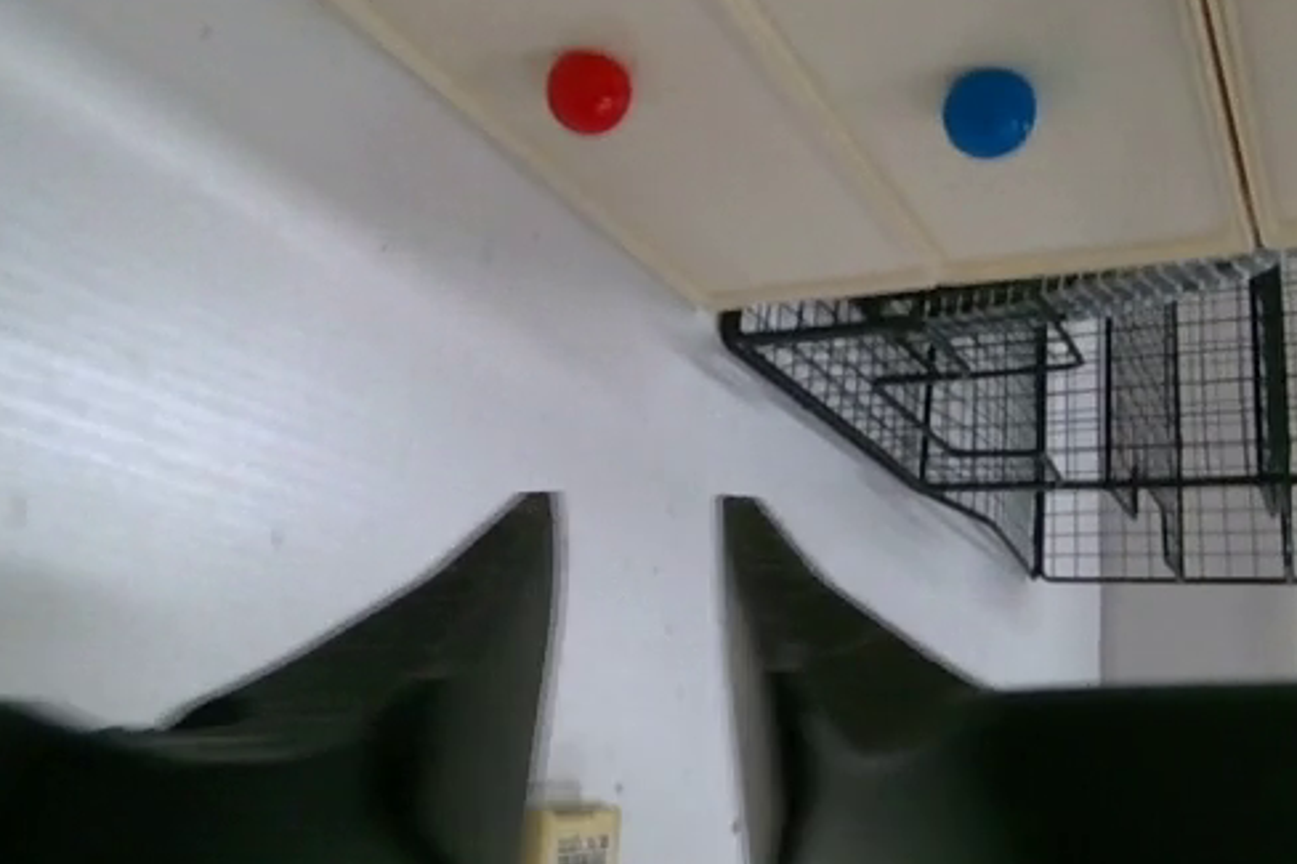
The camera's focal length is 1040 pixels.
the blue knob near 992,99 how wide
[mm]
19 millimetres
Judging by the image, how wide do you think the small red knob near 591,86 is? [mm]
18 millimetres
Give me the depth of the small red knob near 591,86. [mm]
230 millimetres
